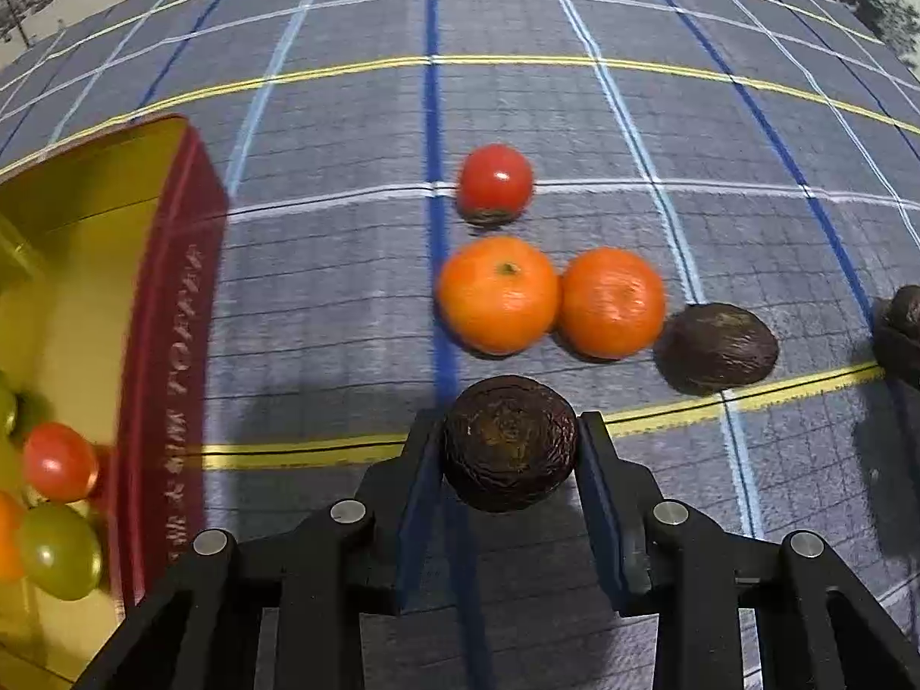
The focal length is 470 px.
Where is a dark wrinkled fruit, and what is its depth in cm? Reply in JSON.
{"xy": [509, 443], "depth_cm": 10.6}
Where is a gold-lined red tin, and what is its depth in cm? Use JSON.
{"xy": [161, 321], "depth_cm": 12.0}
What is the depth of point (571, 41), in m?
0.274
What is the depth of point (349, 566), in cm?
6.6
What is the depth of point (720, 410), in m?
0.160
